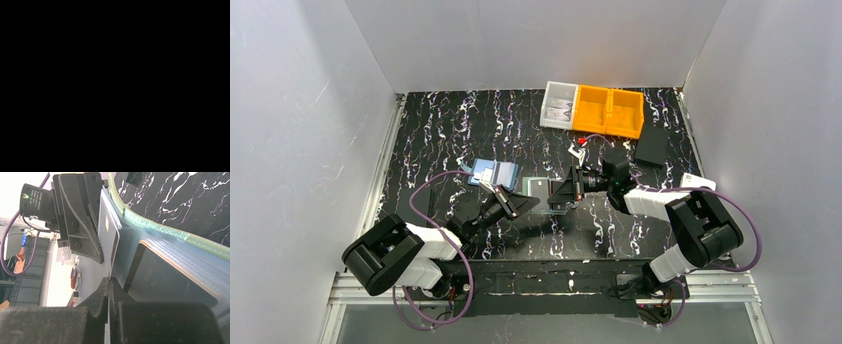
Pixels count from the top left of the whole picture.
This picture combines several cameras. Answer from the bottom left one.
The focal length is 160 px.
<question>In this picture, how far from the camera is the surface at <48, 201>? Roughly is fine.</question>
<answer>around 10in</answer>
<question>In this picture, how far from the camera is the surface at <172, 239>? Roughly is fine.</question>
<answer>around 4in</answer>
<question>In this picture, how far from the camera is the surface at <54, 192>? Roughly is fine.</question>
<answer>around 8in</answer>
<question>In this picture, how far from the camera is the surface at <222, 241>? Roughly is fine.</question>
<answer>around 8in</answer>
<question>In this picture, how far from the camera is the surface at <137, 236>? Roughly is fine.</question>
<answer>around 4in</answer>
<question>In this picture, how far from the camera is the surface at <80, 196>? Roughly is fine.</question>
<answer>around 8in</answer>
